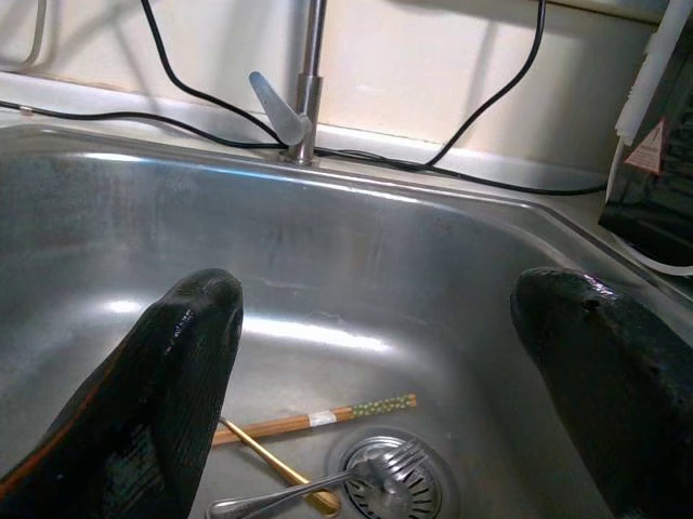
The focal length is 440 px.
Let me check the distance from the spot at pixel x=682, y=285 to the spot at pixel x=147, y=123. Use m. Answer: 0.512 meters
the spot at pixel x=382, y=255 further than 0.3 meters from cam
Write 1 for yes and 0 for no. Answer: 1
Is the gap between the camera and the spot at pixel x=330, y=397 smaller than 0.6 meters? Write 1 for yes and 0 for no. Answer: 1
